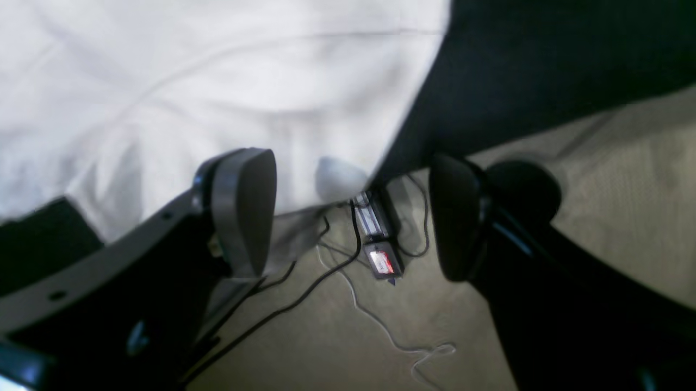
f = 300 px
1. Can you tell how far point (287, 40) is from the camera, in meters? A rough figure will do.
0.15 meters
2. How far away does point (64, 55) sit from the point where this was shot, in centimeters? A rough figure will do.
20 centimeters
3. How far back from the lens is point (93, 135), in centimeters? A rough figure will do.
21 centimeters
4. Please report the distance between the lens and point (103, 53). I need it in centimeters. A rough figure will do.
19 centimeters
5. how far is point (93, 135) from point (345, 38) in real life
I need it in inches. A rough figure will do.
8 inches
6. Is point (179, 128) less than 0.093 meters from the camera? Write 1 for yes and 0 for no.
0
